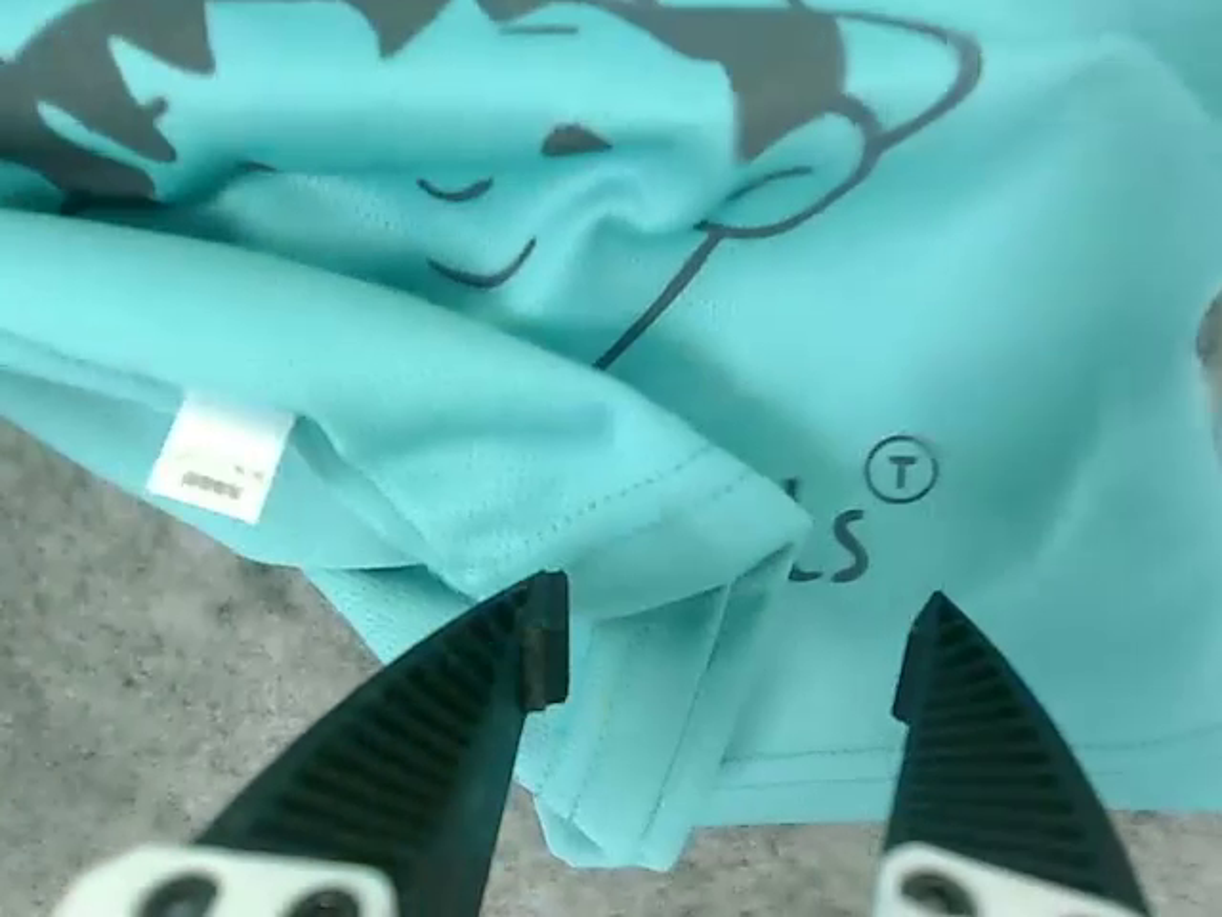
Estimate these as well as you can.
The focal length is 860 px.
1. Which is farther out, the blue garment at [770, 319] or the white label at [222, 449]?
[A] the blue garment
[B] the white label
A
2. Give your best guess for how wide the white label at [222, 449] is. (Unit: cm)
1.4 cm
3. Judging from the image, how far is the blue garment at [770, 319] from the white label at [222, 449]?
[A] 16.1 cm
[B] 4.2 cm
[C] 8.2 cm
C
